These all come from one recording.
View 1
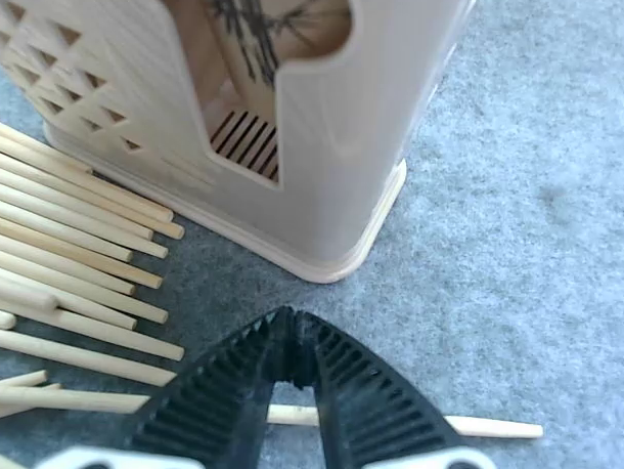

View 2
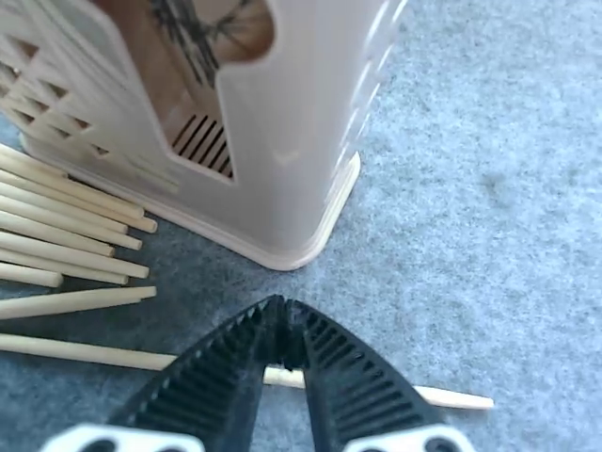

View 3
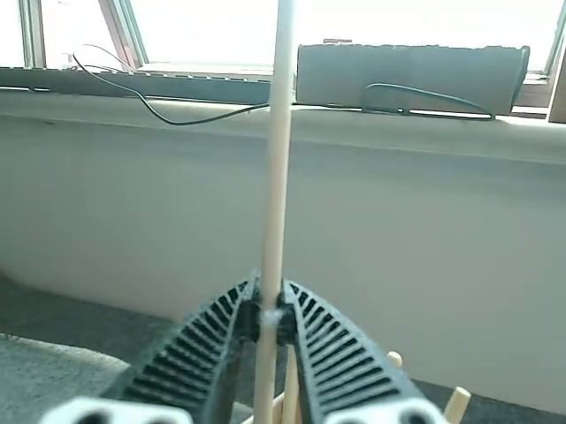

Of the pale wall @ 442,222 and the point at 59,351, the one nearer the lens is the pale wall @ 442,222.
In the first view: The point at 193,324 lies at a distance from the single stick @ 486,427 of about 10.6 centimetres.
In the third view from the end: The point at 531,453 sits 15.3 centimetres from the camera.
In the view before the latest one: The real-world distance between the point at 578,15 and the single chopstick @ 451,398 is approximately 24.0 centimetres.
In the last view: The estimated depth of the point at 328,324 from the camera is 10.3 centimetres.
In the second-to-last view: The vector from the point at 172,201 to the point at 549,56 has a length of 21.7 centimetres.
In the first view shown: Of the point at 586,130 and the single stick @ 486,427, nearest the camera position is the single stick @ 486,427.
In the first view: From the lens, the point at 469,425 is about 15.4 centimetres away.
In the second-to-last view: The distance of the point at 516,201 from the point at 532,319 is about 5.4 centimetres.
